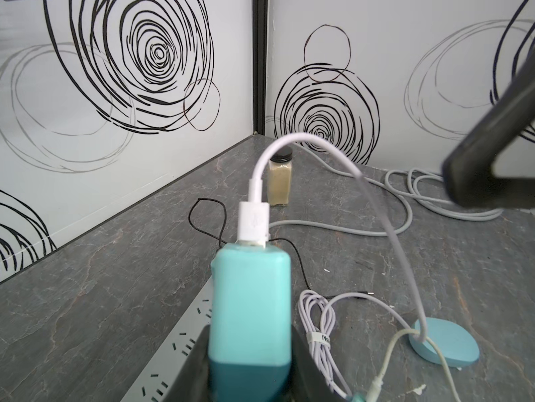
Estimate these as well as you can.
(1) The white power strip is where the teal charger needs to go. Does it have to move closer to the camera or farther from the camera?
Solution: farther
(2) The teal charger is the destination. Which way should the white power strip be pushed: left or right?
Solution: right
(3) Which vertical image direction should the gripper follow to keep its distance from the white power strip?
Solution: up
